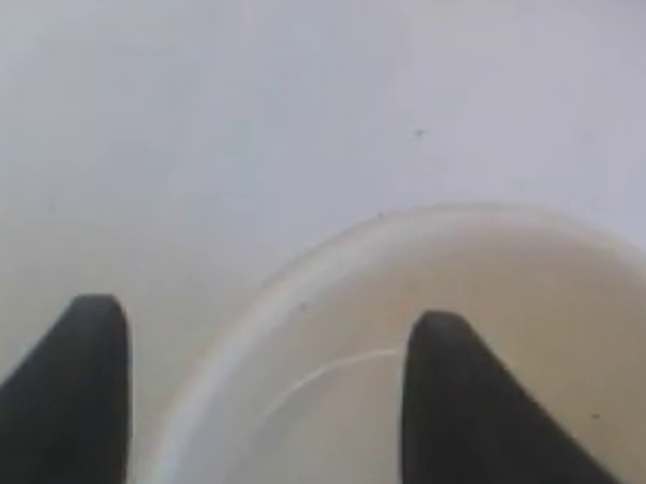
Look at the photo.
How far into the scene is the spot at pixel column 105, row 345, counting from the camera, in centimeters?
11.0
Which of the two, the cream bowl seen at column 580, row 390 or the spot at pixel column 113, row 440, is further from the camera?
cream bowl seen at column 580, row 390
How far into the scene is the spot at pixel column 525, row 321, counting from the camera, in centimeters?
22.4
